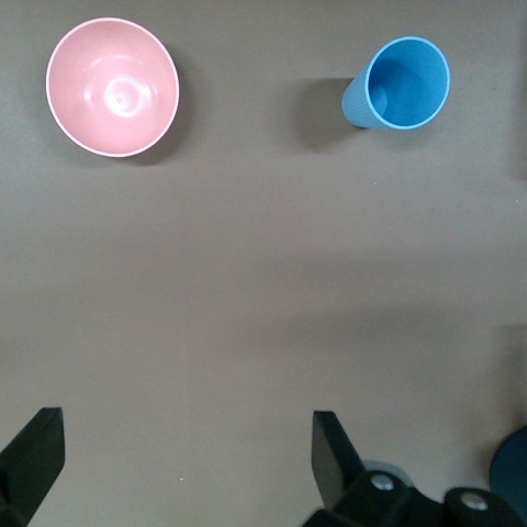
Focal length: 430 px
Input: For the fingers to point straight at the pink bowl near [111, 71], how much horizontal and vertical travel is needed (centimetres)? Answer in JSON. Use signs: + is left and down.
Output: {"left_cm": 10.6, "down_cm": -23.7}
Input: How far must the jaws travel forward to reach the level of the pink bowl near [111, 71] (centimetres)? Answer in JSON.
Output: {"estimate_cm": 33.5}
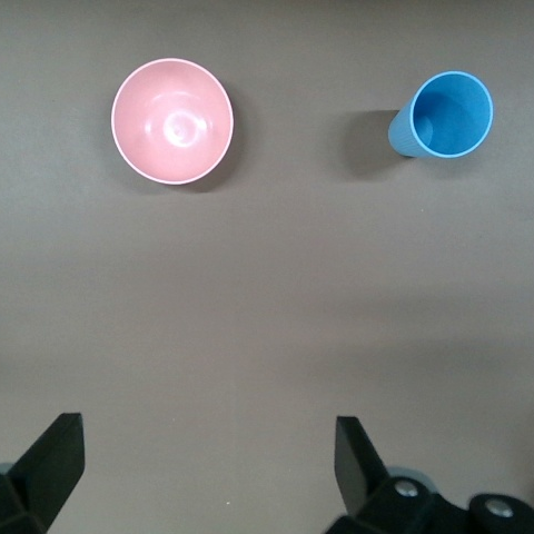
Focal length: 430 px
Input: For the fingers to point straight at the pink bowl near [170, 117], how much horizontal and vertical travel is needed (centimetres)? Answer in JSON. Count left and down as positive.
Output: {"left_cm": 7.1, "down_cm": -19.9}
Input: How far must the jaws travel forward to reach the level of the pink bowl near [170, 117] (centimetres)? Answer in JSON.
Output: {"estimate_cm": 37.9}
